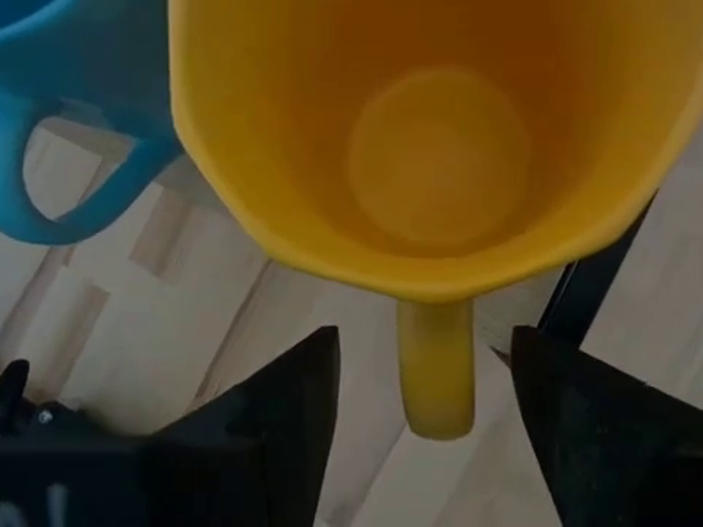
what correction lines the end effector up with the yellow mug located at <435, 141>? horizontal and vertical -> right: 0.2 inches / up: 1.6 inches
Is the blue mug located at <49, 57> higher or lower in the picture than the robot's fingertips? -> higher
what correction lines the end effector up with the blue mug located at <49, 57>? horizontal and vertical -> left: 2.9 inches / up: 2.5 inches
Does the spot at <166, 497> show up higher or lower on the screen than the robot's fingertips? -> lower
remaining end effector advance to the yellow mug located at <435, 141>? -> 2.5 inches
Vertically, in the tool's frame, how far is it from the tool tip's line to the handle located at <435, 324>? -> up: 0.6 inches
